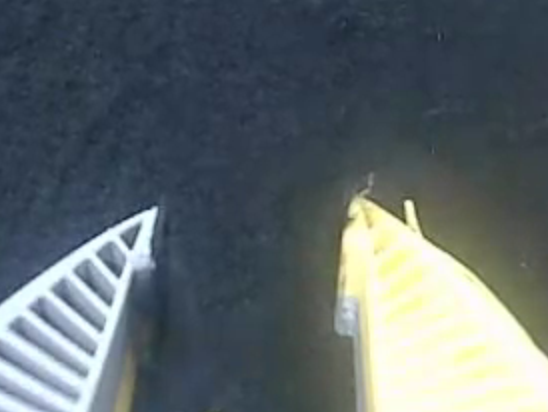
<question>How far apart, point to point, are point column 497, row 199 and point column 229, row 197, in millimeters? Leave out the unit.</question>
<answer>56</answer>
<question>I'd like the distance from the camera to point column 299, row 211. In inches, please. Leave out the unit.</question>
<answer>7.2</answer>
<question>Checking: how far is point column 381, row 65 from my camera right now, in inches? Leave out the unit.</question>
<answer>8.0</answer>
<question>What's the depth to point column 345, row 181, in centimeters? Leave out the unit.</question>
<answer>18.7</answer>
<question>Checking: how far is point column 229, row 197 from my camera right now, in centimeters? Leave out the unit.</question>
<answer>18.4</answer>
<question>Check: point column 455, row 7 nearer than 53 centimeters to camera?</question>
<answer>yes</answer>
